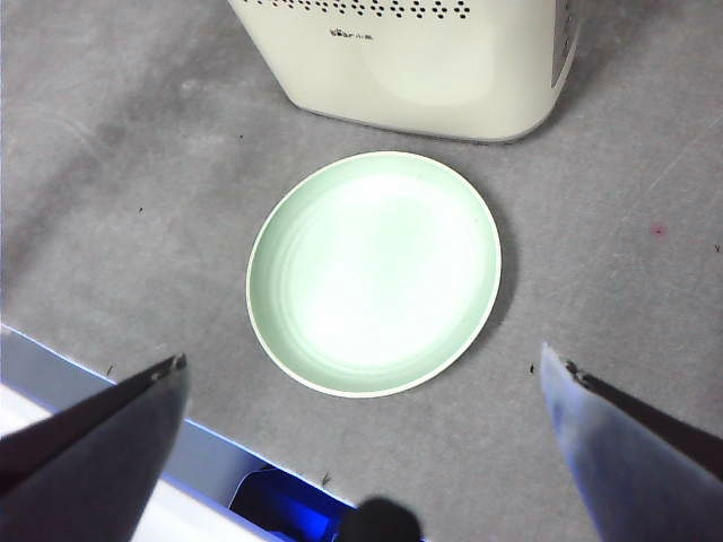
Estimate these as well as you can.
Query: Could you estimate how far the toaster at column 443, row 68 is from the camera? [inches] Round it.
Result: 13 in or so.
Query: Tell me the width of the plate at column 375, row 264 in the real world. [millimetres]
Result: The plate at column 375, row 264: about 197 mm.
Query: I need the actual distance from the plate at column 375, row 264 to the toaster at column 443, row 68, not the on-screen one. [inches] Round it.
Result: roughly 6 in
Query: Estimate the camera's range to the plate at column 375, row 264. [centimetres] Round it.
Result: Estimated at 41 cm.
